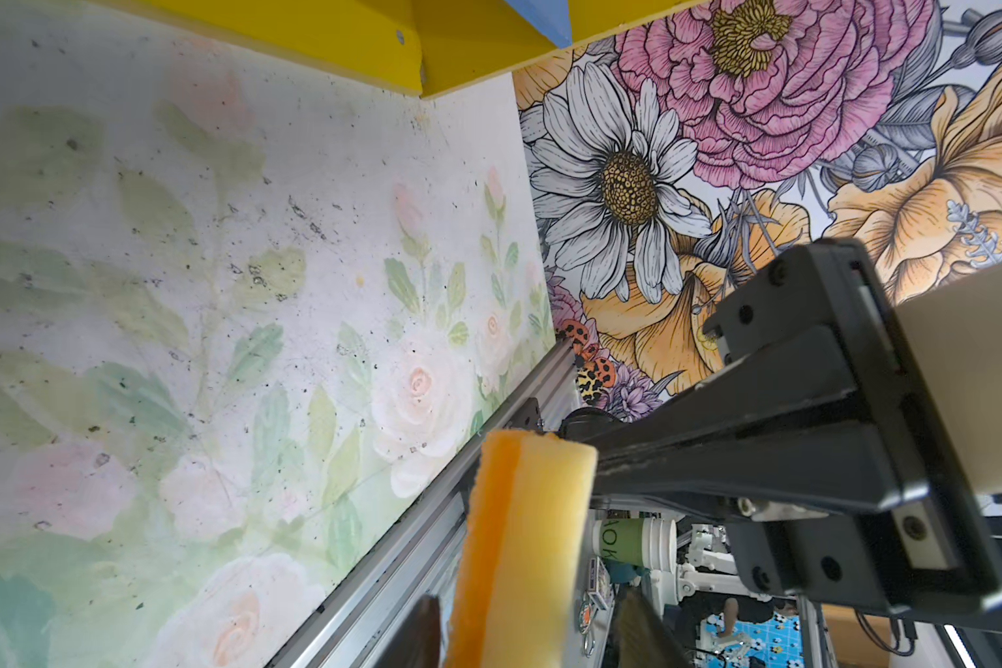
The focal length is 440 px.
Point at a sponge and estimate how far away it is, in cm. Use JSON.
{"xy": [511, 622], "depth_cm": 7.4}
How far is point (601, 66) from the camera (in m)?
0.630
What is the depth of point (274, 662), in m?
0.252
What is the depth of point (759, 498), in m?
0.110
